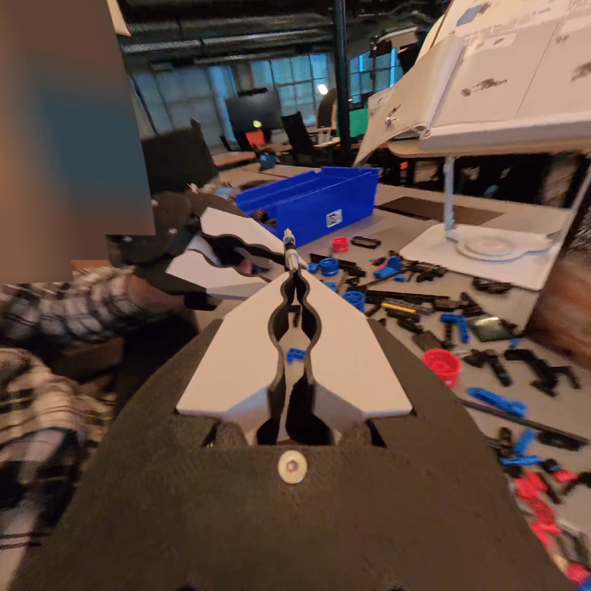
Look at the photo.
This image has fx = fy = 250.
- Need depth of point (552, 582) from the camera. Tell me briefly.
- 4.0 cm.
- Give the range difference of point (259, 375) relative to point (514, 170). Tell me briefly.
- About -165.3 cm.
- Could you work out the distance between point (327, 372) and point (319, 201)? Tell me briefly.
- I'd say 48.5 cm.
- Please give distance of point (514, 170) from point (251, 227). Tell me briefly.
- Straight line: 233.2 cm.
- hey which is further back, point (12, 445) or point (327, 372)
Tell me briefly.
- It's point (12, 445).
